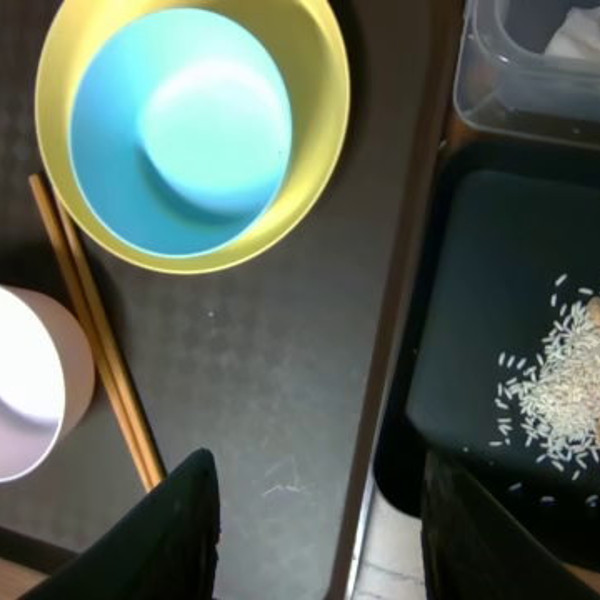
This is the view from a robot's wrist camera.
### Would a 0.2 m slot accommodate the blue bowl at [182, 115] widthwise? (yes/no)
yes

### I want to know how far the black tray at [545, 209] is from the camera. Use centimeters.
Roughly 27.4 cm from the viewpoint.

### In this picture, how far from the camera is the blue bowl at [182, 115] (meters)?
That's 0.309 m.

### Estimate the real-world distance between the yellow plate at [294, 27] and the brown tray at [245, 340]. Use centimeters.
Roughly 17.5 cm.

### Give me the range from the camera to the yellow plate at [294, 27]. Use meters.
I'd say 0.289 m.

